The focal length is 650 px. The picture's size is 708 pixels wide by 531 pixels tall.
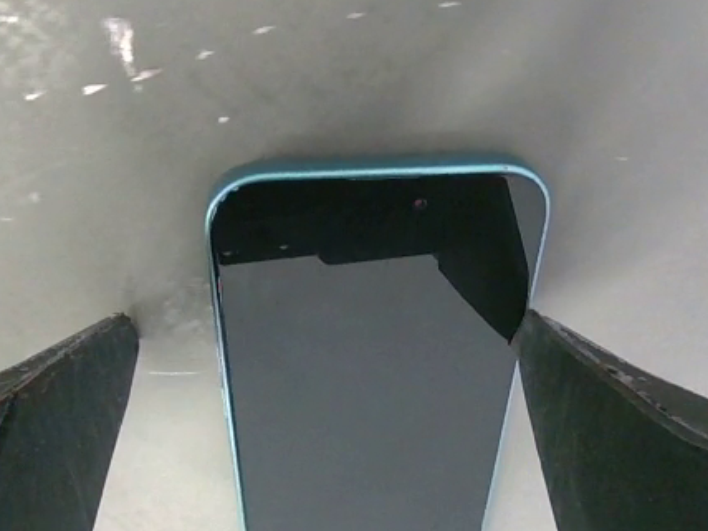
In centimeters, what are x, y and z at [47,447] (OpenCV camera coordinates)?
(-5.0, 3.0, 10.5)

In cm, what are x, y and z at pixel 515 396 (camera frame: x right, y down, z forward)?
(4.4, 3.6, 17.8)

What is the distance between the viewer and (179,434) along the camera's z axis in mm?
172

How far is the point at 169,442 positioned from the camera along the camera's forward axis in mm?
174

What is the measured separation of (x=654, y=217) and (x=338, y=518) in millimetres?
123

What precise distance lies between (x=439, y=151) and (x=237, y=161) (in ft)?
0.139

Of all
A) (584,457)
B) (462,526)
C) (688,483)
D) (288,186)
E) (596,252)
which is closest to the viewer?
(688,483)

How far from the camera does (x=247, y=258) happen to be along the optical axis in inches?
5.68

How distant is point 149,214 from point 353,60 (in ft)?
0.176

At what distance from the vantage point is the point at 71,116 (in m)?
0.124

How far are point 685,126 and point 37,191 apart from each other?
0.139 m

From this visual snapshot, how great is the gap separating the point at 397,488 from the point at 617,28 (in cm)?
13.6

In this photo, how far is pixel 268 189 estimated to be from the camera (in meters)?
0.135

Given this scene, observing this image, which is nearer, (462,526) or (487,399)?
(487,399)

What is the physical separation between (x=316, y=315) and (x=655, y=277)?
8.5 cm

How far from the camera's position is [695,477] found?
8.0 centimetres

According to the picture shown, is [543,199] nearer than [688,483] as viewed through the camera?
No

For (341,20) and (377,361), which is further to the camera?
(377,361)

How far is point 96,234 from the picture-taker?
138mm

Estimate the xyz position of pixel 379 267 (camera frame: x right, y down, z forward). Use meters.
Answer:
(0.006, 0.000, 0.150)

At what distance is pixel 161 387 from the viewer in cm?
16.3

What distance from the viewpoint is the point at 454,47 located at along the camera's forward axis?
0.412ft

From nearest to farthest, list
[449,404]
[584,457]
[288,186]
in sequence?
[584,457], [288,186], [449,404]
